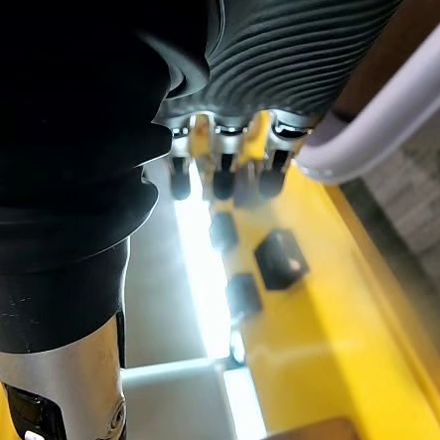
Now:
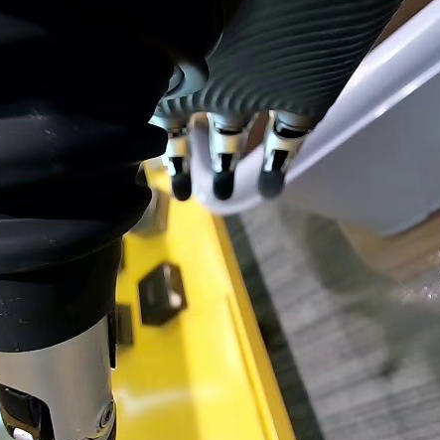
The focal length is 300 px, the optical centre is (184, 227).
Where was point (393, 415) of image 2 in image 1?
out of view
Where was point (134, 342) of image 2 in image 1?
[262, 306]
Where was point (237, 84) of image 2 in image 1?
on the gripper
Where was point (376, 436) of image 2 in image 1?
out of view
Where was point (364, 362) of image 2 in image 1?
out of view
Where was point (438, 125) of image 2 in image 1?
out of view
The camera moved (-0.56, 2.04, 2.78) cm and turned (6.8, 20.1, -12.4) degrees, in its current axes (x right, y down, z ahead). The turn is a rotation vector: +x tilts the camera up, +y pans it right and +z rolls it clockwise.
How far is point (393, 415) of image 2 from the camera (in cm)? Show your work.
In image 1: out of view, so can't triangulate
Estimated depth ≈ 45.6 cm
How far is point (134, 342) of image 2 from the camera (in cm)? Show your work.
In image 1: (262, 306)
Lens distortion: small
Corrected for the turn = (262, 306) rotated by (-6.8, -20.1, 12.4) degrees = (134, 348)
Shift in y = 348 − 342 = 6 px, too small to triangulate
Estimated depth ≈ 63.5 cm
